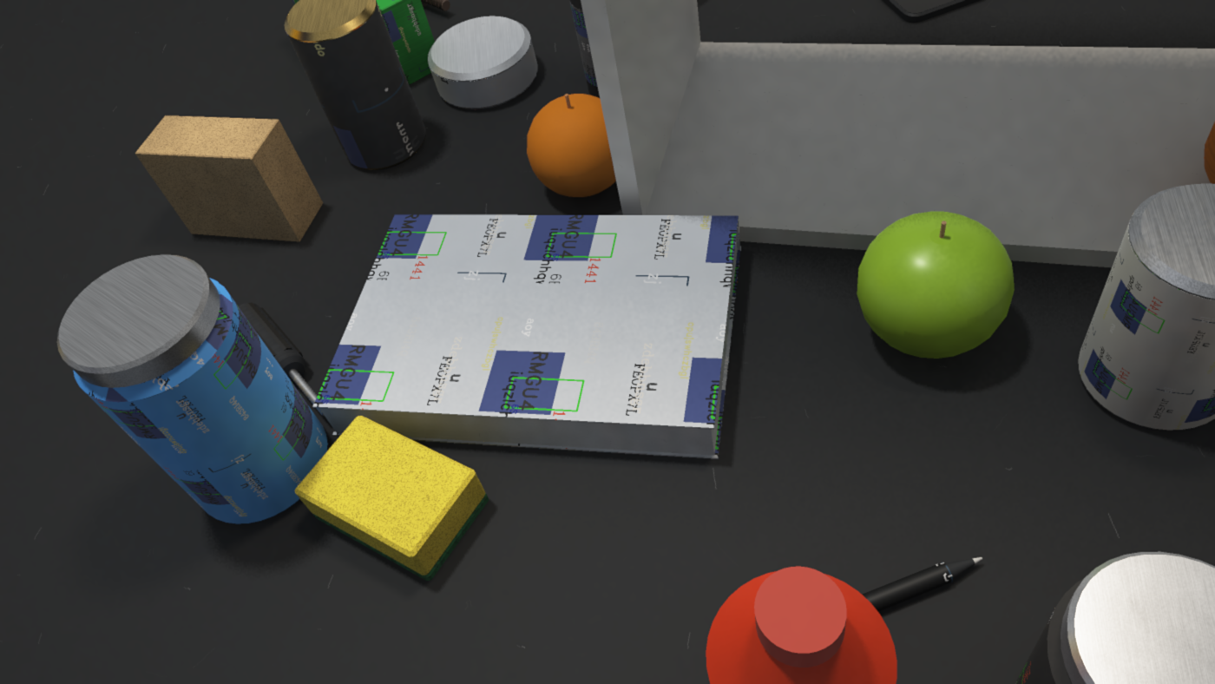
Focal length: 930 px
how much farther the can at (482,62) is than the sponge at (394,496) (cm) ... 23
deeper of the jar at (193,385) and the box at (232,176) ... box
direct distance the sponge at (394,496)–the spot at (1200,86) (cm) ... 58
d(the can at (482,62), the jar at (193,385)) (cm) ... 39
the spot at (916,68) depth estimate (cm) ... 68
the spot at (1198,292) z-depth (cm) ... 41
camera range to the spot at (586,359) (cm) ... 53
